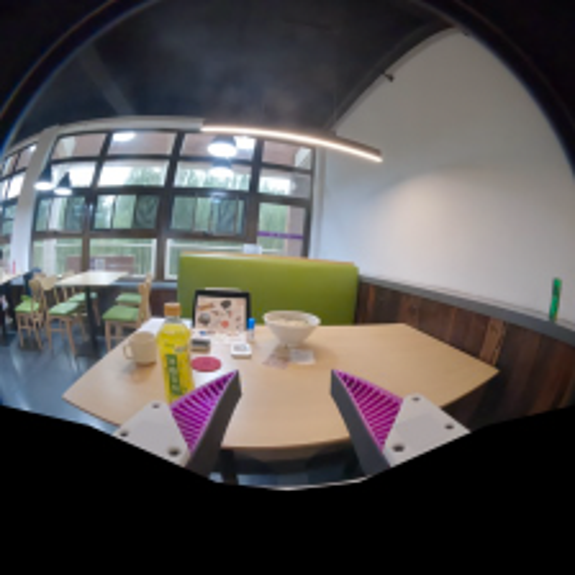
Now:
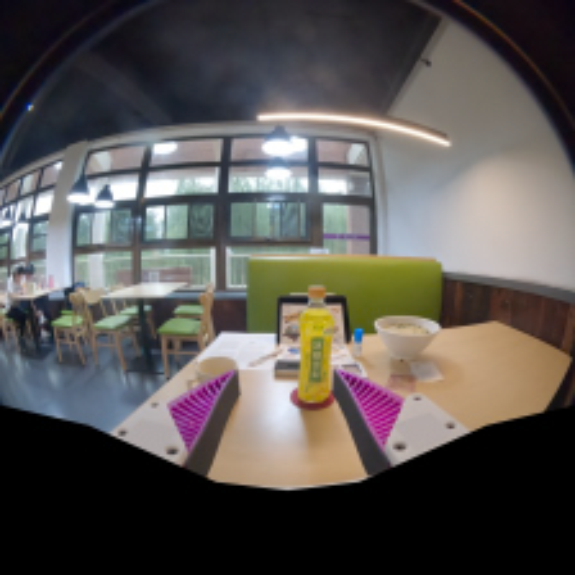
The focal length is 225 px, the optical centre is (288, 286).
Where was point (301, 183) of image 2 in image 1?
[245, 181]
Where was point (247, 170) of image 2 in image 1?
[194, 165]
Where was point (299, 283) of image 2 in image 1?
[222, 278]
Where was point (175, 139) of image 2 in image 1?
[134, 129]
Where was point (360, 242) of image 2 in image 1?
[294, 241]
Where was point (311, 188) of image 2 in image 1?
[252, 187]
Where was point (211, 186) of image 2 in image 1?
[159, 178]
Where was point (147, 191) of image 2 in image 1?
[101, 179]
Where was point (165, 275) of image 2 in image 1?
[110, 263]
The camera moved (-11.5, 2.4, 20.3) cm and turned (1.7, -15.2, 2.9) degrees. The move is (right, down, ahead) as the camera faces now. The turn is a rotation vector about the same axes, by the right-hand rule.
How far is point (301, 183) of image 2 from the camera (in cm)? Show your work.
In image 1: (245, 181)
Lens distortion: too large to triangulate
Estimated depth ≈ 304.6 cm
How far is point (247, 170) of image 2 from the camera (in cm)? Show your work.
In image 1: (194, 165)
Lens distortion: too large to triangulate
Estimated depth ≈ 294.0 cm
